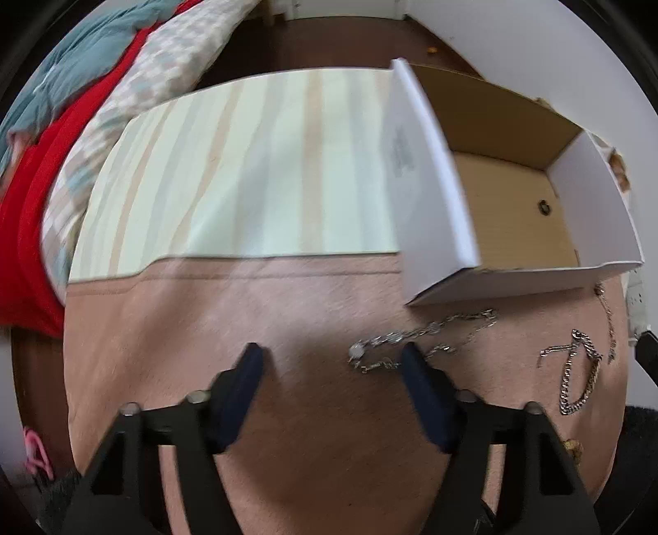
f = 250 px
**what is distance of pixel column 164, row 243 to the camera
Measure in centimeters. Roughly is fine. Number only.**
14

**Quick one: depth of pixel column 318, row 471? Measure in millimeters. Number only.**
110

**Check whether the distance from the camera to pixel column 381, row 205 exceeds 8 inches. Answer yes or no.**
no

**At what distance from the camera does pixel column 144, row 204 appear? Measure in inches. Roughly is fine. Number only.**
6

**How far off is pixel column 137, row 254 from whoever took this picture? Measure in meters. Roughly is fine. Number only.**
0.14

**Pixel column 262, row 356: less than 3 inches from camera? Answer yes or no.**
no

